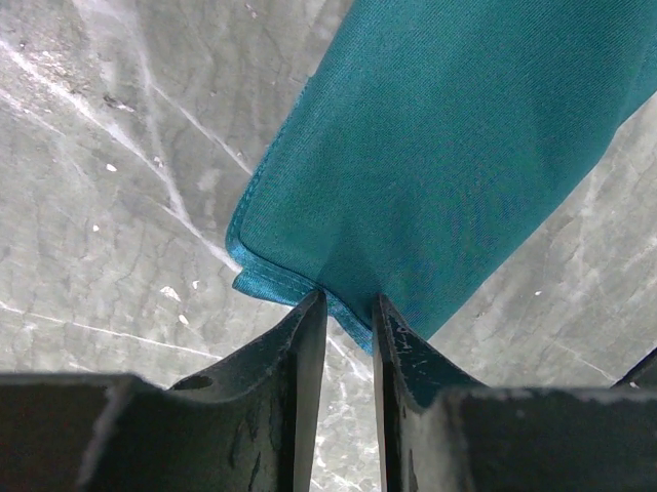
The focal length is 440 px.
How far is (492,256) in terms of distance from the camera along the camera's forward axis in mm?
143

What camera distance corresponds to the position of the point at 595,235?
0.167 metres

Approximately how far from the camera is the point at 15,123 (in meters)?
0.136

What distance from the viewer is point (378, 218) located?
5.12 inches

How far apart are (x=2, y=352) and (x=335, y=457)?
0.498 feet

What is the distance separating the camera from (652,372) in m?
0.209

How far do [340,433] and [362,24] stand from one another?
0.590 ft

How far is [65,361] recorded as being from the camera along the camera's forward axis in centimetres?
18.2

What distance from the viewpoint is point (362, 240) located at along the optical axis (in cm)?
13.3

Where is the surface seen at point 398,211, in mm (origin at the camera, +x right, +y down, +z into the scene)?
(21, -10, 129)

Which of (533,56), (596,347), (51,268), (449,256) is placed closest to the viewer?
(533,56)

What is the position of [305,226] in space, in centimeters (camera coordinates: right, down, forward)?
(-0.6, -0.6, 13.2)

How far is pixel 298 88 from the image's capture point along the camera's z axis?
134mm

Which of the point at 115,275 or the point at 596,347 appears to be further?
the point at 596,347

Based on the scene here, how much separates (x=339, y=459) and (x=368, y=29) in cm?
20.0

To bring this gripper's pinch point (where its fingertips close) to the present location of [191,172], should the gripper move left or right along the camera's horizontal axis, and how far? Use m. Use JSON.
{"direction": "left", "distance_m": 0.050}

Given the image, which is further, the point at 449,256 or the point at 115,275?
the point at 115,275

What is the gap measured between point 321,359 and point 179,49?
0.328 feet

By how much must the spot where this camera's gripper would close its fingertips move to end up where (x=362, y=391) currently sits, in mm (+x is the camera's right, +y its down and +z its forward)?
(9, 48, 53)

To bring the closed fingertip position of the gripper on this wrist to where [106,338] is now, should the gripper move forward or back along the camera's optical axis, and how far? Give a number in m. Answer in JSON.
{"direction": "forward", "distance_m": 0.028}

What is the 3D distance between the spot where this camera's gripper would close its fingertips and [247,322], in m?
0.049

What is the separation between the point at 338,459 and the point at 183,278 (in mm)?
129

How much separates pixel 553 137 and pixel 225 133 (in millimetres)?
98

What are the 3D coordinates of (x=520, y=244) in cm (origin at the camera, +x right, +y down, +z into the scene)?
(6.9, -0.1, 15.3)

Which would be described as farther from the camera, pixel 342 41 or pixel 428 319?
pixel 428 319

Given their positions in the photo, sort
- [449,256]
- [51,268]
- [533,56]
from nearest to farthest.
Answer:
[533,56]
[449,256]
[51,268]

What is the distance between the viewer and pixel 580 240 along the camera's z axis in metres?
0.167
